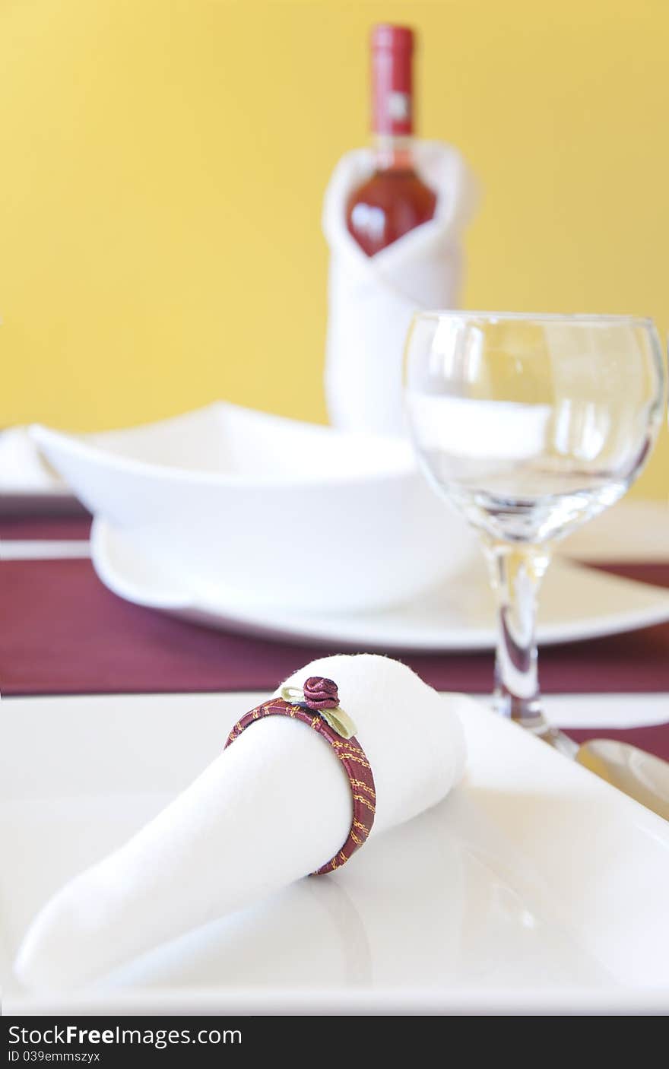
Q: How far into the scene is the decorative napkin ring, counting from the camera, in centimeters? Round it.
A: 55 cm.
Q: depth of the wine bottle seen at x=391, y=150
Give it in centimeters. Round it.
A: 117 cm.
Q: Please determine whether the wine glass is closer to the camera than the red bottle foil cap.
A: Yep.
